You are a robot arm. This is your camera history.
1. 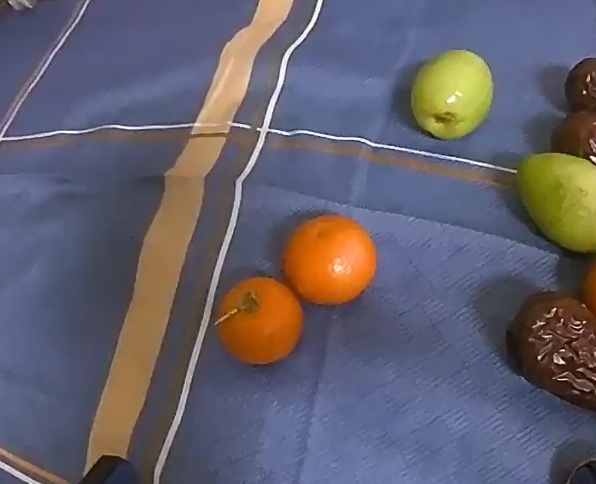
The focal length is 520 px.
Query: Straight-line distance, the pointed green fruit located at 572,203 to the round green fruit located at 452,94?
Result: Straight line: 7.7 cm.
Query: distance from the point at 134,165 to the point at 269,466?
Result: Estimated: 18.9 cm.
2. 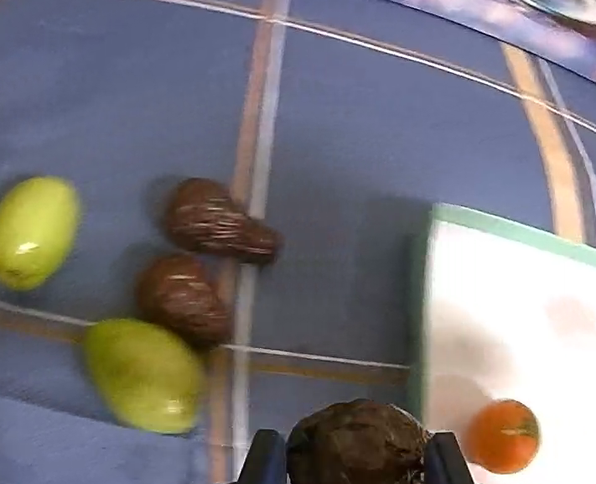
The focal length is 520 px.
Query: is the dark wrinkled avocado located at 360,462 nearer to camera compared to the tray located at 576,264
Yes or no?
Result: yes
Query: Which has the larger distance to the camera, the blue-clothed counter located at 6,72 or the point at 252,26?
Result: The more distant is the point at 252,26.
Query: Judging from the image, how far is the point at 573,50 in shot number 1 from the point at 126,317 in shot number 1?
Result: It's about 29.0 cm.
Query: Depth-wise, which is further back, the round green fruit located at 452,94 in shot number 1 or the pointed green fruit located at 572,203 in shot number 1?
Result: The more distant is the round green fruit.
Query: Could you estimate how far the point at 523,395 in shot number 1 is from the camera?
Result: Its depth is about 18.4 cm.
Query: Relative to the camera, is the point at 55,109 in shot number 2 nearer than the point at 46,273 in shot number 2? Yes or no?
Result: no
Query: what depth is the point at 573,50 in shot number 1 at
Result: Estimated at 25.9 cm.
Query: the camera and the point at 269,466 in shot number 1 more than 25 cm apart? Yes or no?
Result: no
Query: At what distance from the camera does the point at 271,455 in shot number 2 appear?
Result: Maybe 10.0 cm.
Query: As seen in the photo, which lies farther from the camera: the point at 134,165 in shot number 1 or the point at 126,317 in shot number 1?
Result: I think the point at 134,165 in shot number 1.
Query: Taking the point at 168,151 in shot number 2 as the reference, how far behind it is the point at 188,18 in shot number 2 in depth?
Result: By about 5.2 cm.
